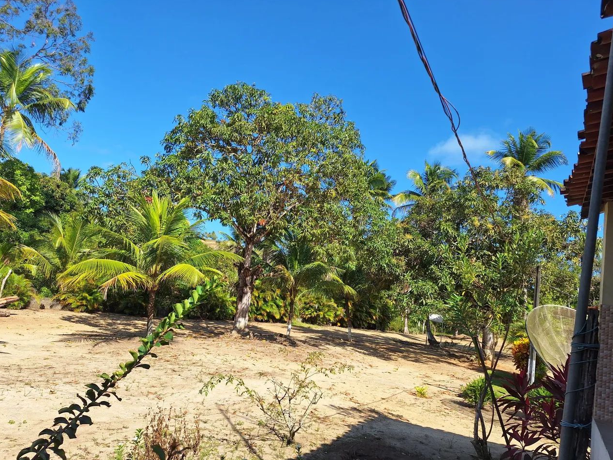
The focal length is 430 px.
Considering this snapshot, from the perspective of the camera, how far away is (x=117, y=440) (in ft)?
16.5

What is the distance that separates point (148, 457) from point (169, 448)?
209 mm

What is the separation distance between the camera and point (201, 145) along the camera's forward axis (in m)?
14.4

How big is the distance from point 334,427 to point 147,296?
595 inches

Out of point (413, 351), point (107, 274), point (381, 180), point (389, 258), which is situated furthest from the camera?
point (381, 180)

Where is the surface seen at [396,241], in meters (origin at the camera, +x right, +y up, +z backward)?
(3.53, -0.46, -16.63)

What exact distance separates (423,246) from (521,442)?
468 inches

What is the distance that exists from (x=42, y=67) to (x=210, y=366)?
15301 millimetres

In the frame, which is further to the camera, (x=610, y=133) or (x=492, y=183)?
(x=492, y=183)

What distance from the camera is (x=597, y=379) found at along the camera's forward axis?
9.01 ft

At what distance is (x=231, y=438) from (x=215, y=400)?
2.06 meters

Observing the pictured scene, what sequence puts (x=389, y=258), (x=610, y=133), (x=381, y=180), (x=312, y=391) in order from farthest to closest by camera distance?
(x=381, y=180) → (x=389, y=258) → (x=312, y=391) → (x=610, y=133)

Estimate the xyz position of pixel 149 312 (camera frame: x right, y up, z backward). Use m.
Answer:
(-4.65, -2.45, -12.61)

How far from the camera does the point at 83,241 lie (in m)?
19.3

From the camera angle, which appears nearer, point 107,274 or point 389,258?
point 107,274

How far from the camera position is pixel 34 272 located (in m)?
18.2

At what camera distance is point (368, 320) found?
27.3m

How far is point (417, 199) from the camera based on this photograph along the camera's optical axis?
24.4 meters

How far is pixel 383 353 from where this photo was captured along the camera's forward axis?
56.2 ft

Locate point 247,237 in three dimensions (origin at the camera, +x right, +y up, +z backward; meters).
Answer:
(-2.10, -0.26, -15.04)

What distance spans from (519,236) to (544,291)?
11.5 m

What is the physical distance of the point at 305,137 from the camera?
46.6 feet

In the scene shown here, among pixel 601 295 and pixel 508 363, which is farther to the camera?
pixel 508 363
